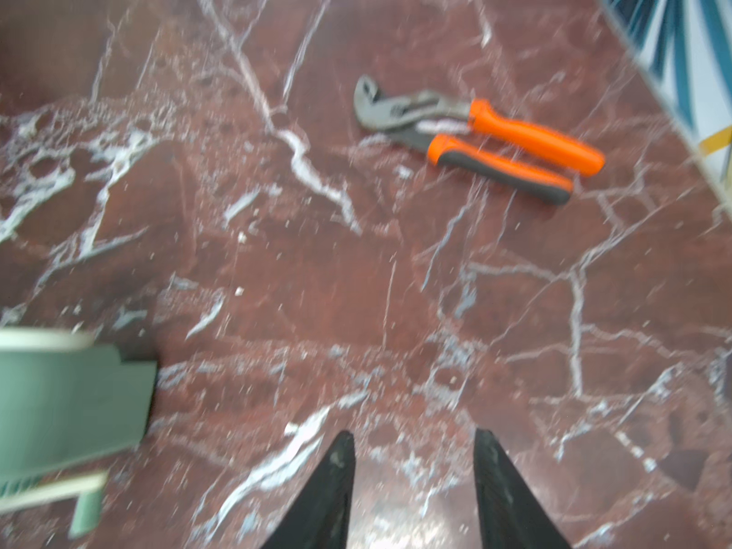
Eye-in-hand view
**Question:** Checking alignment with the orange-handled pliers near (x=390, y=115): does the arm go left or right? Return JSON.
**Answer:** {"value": "left"}

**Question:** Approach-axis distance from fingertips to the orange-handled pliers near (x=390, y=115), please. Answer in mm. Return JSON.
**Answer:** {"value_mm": 211}

